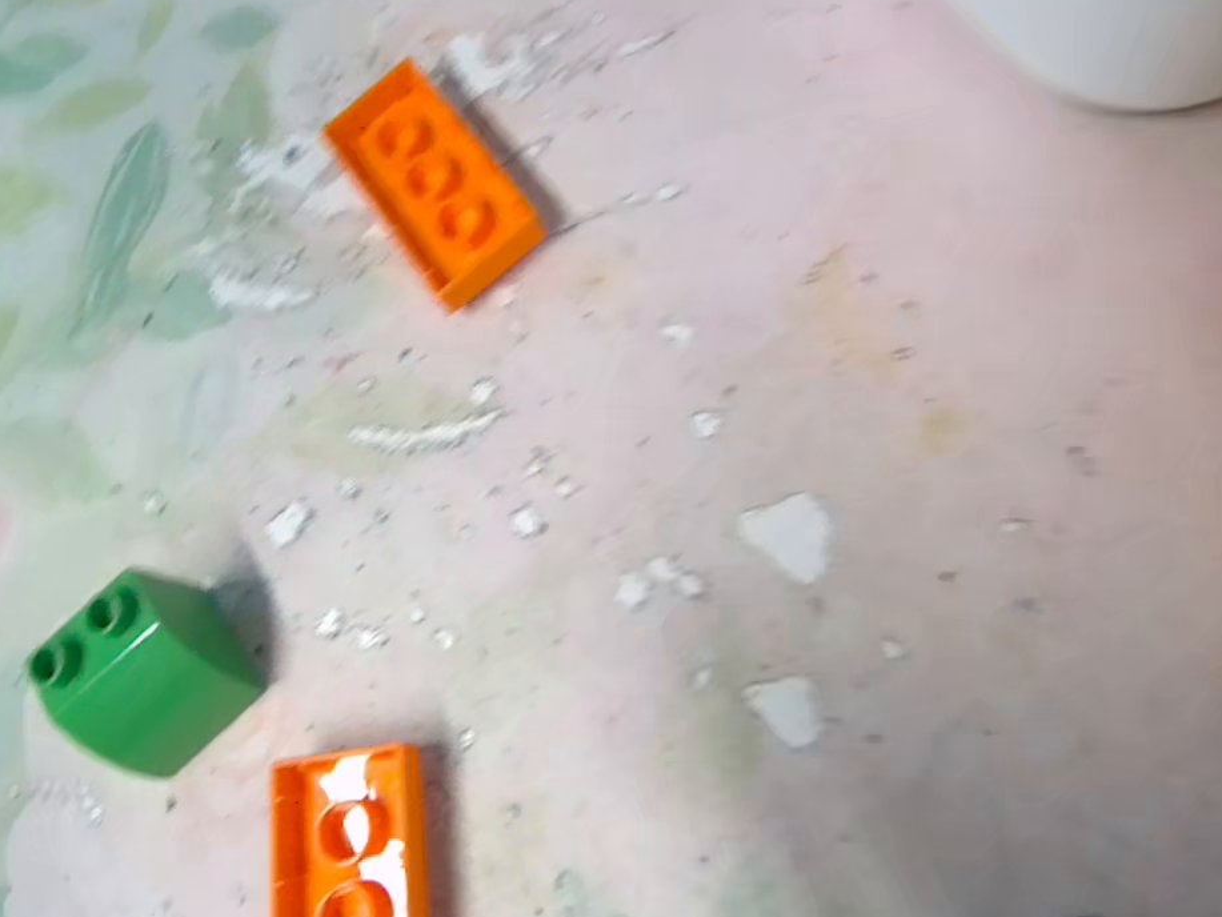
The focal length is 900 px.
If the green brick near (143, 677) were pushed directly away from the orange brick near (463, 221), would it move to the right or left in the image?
left
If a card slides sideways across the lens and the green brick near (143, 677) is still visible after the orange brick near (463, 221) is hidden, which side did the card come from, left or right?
right
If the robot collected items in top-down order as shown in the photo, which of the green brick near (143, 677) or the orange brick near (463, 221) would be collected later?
the green brick
